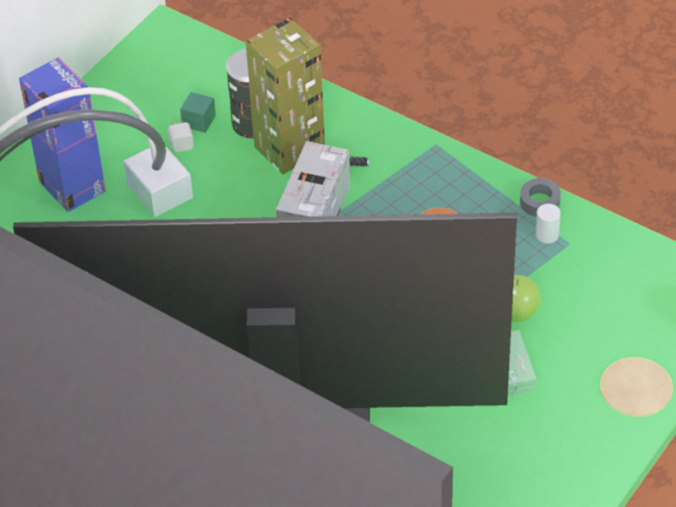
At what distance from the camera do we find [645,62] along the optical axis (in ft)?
14.67

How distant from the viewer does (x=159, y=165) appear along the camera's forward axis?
9.607 ft

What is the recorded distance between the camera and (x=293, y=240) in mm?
2402

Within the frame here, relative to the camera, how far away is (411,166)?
3.01 m

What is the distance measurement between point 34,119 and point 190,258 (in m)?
0.56

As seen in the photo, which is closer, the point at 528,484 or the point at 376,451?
the point at 376,451

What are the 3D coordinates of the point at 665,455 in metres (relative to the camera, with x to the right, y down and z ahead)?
(0.579, 0.358, 3.819)

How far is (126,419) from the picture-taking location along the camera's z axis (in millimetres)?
2279

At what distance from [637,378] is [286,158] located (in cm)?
58.9

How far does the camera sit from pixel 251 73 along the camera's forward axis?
2.93 meters

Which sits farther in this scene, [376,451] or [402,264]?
[402,264]

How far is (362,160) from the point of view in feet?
9.85

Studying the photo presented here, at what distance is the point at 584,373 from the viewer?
2.77 meters

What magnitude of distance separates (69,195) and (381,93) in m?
1.57

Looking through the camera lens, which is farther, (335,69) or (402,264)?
(335,69)

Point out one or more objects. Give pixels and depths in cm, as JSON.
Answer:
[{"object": "charger", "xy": [180, 136], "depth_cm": 302.4}]

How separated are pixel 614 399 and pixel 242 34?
201.5cm

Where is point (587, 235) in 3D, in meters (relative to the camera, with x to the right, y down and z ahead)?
(0.338, -0.025, 2.923)
